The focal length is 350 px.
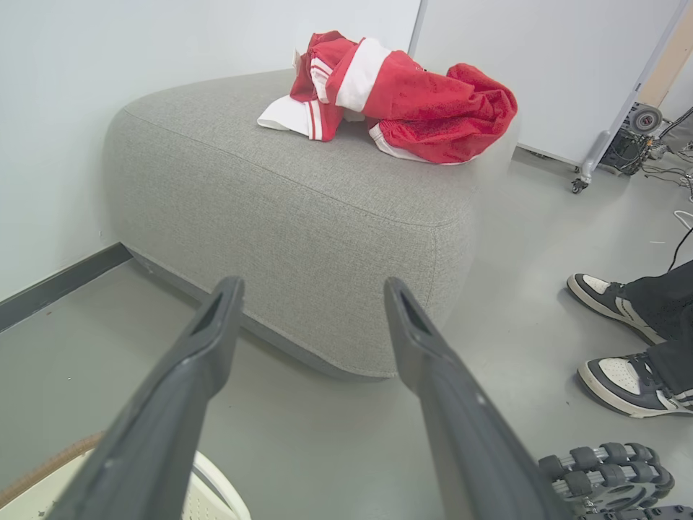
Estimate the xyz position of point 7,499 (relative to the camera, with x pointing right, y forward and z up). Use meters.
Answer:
(-0.276, 0.234, -0.196)

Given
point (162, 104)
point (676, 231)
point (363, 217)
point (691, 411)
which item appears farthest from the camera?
point (676, 231)

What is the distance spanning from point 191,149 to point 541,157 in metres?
1.81

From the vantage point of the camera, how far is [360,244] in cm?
37.9

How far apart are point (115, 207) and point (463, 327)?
680 mm

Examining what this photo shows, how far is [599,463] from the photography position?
0.35 m

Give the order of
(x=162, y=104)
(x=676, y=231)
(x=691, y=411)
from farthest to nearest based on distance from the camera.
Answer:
(x=676, y=231), (x=691, y=411), (x=162, y=104)

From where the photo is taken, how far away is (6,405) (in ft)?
1.33

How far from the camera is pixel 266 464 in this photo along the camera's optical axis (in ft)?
1.46

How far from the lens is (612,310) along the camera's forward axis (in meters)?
0.85

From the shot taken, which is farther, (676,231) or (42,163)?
(676,231)

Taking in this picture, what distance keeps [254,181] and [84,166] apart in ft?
1.11

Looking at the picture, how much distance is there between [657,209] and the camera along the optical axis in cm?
155.4

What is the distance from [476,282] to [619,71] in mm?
1118

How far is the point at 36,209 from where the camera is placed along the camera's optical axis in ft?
1.56

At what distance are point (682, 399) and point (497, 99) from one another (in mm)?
631

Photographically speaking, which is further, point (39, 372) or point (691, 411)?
point (691, 411)

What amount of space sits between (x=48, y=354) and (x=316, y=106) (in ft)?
1.78

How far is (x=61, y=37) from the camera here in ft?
1.38

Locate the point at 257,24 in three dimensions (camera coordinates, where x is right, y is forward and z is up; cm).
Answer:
(-18.7, 73.0, 49.9)

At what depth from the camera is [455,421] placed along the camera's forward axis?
0.07 metres

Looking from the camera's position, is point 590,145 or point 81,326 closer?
point 81,326

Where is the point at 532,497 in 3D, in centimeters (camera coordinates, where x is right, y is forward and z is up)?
(2.9, 5.4, -3.7)
